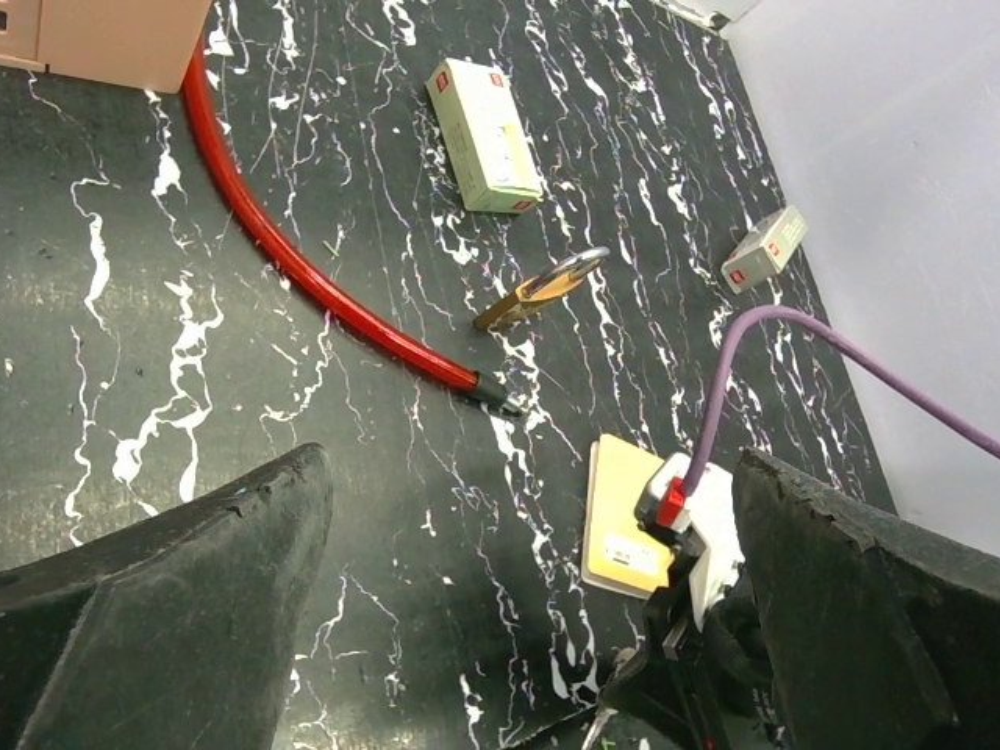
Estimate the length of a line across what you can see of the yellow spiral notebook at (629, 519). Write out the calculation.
Actual span: about 10.9 cm
Edges: (623, 593), (635, 446)
Apparent span = sqrt((635 - 623)^2 + (593 - 446)^2) = 147 px
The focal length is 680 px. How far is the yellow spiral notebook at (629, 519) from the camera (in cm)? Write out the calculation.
Distance = focal length * actual span / apparent span = 680 * 10.9 / 147 = 50.4 cm
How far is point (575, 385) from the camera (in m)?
0.514
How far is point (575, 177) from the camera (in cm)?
60.3
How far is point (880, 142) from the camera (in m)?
0.800
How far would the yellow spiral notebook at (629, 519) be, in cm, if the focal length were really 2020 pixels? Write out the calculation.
Distance = focal length * actual span / apparent span = 2020 * 10.9 / 147 = 149.8 cm
